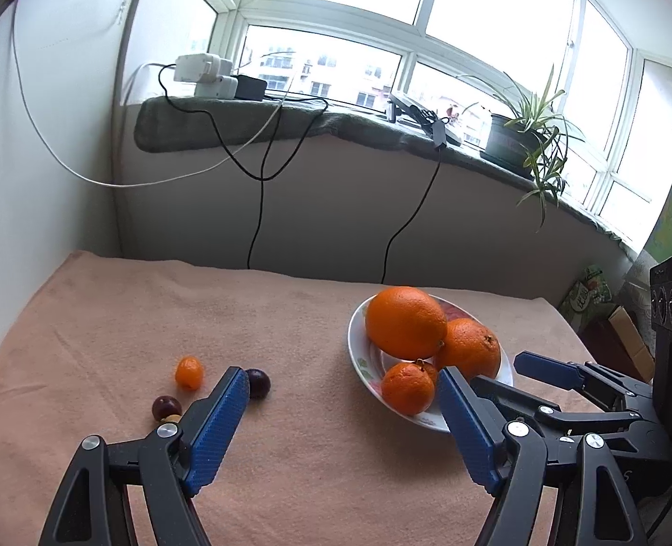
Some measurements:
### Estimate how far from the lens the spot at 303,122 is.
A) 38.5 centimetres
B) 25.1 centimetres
A)

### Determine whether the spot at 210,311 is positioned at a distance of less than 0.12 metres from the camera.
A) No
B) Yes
A)

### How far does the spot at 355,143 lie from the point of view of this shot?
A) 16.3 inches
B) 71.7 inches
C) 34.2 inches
A)

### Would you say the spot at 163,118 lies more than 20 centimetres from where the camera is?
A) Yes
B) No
A)

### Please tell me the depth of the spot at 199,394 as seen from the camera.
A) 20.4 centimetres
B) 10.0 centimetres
A)

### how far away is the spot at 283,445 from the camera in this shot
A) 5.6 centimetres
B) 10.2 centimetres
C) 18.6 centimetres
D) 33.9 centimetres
C)

